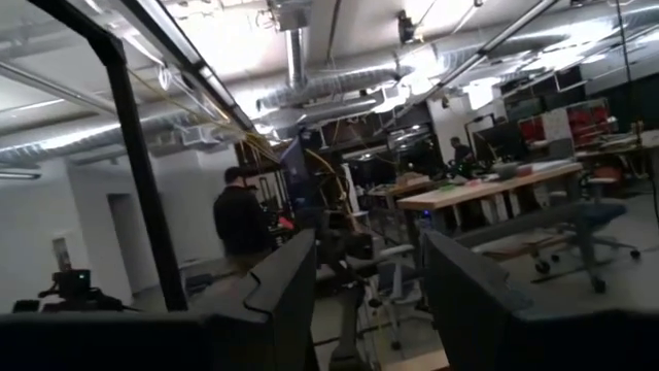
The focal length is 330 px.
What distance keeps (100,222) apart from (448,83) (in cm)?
556.0

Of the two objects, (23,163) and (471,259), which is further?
(23,163)

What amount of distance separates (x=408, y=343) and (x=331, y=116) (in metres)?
3.775

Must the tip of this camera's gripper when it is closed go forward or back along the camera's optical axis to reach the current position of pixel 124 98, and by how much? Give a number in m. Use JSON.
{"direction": "forward", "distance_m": 0.656}

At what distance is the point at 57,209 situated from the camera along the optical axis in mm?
4514

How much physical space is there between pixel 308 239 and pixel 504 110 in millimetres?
6086

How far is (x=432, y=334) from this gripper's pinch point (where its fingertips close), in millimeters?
2617

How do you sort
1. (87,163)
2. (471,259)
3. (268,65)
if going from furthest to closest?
(87,163) > (268,65) > (471,259)

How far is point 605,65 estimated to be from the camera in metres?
5.210

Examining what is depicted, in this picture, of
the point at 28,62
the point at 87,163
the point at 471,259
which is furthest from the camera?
the point at 87,163

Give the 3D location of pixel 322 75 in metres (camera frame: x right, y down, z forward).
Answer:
(-0.124, -1.498, 4.519)

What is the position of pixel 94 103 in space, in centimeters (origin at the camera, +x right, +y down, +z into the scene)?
(-259.7, -90.3, 360.6)

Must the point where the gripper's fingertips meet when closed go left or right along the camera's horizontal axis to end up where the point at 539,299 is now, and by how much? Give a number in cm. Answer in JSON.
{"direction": "right", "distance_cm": 2.9}

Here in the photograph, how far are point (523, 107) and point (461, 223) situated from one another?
12.123 ft

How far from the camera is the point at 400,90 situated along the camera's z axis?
530.5 centimetres

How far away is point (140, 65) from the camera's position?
3476mm

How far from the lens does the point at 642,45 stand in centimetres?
493.5

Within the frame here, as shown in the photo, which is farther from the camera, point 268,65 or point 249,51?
point 268,65

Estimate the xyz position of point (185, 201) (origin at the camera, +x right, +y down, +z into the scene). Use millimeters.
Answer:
(-2215, 229, 5043)

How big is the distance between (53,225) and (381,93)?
16.603 ft

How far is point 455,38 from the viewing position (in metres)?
4.451

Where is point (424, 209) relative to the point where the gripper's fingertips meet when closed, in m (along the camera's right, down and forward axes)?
(0.648, 0.147, 2.258)

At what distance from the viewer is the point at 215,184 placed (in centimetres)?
513.3

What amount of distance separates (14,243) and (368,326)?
4.728 meters

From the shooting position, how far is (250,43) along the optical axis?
3.385m

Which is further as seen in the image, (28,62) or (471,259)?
(28,62)

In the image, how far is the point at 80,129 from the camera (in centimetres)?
429.6
